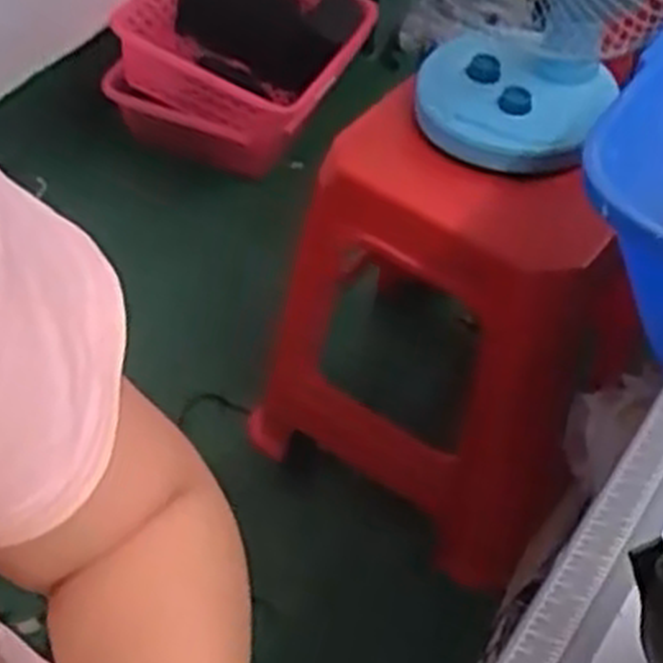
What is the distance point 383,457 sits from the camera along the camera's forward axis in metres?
1.31

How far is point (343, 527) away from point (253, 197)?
1.866ft

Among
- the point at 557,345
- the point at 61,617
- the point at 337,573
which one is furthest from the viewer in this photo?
the point at 337,573

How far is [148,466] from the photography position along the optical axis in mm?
416

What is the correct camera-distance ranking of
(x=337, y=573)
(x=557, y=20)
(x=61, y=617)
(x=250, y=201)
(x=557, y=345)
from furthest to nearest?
(x=250, y=201)
(x=337, y=573)
(x=557, y=345)
(x=557, y=20)
(x=61, y=617)

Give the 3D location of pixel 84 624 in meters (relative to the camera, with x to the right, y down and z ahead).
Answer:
(-0.089, 0.105, 0.384)

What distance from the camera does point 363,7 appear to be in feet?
5.95

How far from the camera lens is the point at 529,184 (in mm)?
1076

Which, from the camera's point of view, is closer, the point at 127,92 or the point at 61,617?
the point at 61,617

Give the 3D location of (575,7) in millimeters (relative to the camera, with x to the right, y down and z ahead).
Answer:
(216, -287, 968)

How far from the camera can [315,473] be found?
1.36 meters

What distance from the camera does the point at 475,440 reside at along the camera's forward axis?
1.24 m

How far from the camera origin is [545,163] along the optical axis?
1.07 meters

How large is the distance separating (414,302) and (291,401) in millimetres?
390

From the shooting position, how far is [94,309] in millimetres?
370

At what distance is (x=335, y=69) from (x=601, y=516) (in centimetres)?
137.4

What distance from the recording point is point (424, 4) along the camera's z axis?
193.1cm

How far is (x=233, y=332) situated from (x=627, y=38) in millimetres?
686

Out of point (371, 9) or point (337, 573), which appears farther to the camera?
point (371, 9)

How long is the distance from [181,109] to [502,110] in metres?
0.72

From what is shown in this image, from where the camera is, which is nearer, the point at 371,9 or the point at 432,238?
the point at 432,238

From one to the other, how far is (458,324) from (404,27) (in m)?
0.63

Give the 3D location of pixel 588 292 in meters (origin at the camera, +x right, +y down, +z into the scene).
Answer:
(0.244, -0.037, 1.026)
